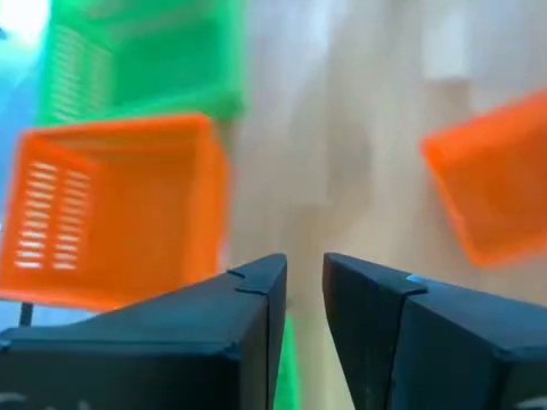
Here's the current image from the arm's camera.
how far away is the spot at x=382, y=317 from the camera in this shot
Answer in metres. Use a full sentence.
Judging by eye, the spot at x=382, y=317 is 0.069 m from the camera.

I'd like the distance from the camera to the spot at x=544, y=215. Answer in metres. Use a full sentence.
The distance between the lens and the spot at x=544, y=215 is 0.313 m.

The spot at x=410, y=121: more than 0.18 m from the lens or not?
yep

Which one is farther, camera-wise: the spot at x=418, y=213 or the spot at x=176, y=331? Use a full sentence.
Between the spot at x=176, y=331 and the spot at x=418, y=213, the one that lies farther from the camera is the spot at x=418, y=213.

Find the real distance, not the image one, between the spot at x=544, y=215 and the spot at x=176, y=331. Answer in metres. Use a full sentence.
The distance from the spot at x=544, y=215 to the spot at x=176, y=331 is 0.364 m.

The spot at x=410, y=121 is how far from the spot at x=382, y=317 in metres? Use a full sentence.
The straight-line distance between the spot at x=382, y=317 and the spot at x=410, y=121 is 0.339 m.

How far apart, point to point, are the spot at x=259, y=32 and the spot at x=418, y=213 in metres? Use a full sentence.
The spot at x=259, y=32 and the spot at x=418, y=213 sit about 0.292 m from each other.

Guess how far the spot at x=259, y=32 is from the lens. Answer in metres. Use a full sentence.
The distance between the camera and the spot at x=259, y=32 comes out to 0.457 m.

